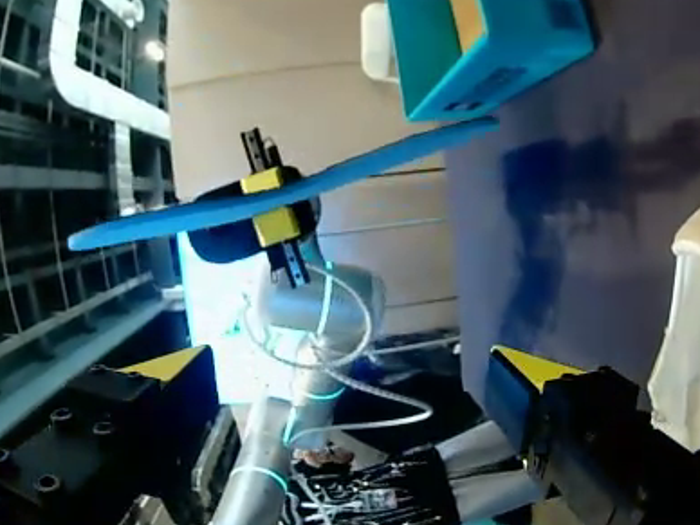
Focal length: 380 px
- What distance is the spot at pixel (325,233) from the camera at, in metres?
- About 2.006 m.
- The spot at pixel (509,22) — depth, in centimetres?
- About 28.5 cm.
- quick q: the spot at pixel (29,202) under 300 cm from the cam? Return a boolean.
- False
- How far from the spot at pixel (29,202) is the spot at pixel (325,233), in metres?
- About 4.530 m.
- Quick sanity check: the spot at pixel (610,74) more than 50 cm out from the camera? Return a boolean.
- False
